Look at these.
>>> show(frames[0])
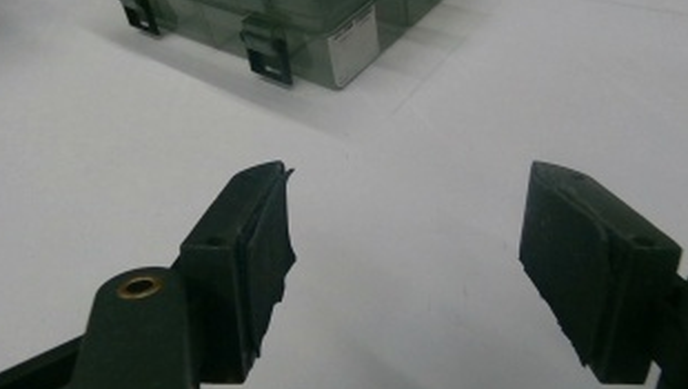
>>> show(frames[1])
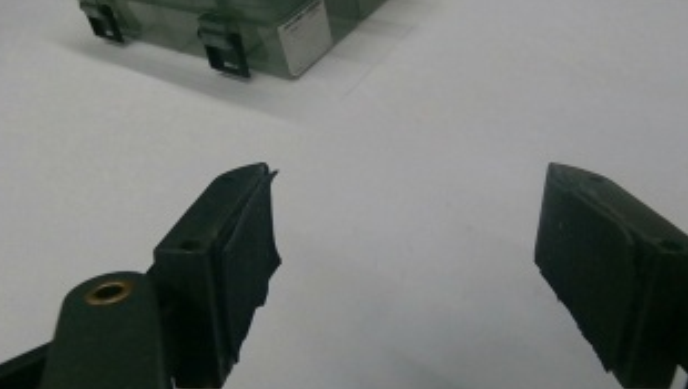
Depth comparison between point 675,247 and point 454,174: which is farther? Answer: Point 454,174
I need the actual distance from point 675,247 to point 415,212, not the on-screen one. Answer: 0.11m
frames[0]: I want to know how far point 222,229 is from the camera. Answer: 0.08m
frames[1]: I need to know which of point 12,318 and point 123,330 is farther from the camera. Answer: Point 12,318
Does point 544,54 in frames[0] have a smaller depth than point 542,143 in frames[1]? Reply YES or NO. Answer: NO
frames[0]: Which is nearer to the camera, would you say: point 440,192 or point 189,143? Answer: Point 440,192
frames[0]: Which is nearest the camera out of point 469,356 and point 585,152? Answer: Point 469,356
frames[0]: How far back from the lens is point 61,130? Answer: 0.26m
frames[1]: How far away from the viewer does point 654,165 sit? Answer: 0.17m
